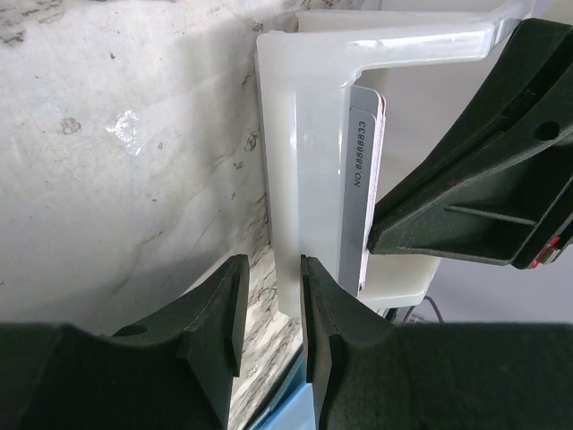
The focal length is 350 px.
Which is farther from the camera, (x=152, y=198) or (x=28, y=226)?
(x=152, y=198)

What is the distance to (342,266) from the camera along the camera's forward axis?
0.152 metres

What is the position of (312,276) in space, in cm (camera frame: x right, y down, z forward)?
(0.8, 1.8, 11.4)

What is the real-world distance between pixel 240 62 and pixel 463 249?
12.9 centimetres

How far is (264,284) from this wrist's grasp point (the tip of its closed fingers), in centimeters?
5.3

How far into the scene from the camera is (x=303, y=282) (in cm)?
12.8

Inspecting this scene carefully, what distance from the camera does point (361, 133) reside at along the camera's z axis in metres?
0.116

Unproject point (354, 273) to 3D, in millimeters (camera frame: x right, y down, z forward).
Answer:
(28, 23, 152)

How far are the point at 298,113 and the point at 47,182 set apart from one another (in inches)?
2.82

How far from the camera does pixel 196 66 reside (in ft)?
0.375

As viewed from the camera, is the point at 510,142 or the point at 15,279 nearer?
the point at 15,279

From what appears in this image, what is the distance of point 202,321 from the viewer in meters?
0.078

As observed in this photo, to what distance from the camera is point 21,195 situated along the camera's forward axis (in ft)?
0.271

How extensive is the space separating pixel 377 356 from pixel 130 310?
10.8cm

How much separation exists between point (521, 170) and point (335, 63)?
11.0cm

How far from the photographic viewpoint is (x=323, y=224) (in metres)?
0.137

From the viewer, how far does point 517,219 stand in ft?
0.515

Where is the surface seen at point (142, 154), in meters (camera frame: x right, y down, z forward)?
(-0.045, -0.020, 0.107)

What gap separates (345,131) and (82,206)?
0.082m

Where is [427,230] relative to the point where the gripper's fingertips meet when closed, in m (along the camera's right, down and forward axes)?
(0.067, -0.014, 0.004)

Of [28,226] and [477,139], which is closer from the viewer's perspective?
[28,226]

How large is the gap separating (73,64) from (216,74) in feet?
0.159

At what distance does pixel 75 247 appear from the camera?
0.098m

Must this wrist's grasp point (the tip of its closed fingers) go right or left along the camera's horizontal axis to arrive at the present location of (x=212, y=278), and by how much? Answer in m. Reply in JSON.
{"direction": "left", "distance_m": 0.018}

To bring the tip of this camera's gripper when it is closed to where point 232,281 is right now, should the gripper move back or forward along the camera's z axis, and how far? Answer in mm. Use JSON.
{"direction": "back", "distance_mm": 39}

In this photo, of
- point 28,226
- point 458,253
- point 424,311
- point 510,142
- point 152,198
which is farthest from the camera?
point 424,311

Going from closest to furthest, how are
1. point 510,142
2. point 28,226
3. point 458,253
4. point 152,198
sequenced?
point 28,226 < point 152,198 < point 510,142 < point 458,253
